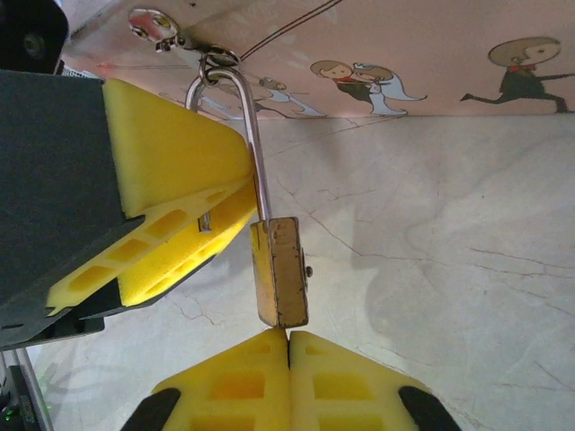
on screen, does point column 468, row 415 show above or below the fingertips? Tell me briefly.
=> Point column 468, row 415 appears below the fingertips in the 2D image.
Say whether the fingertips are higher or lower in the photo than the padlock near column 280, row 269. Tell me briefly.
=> The fingertips are lower in the photo.
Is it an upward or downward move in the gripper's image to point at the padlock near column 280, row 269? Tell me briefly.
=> Shift up.
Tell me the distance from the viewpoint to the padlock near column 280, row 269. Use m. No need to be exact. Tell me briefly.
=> Roughly 0.08 metres from the viewpoint.
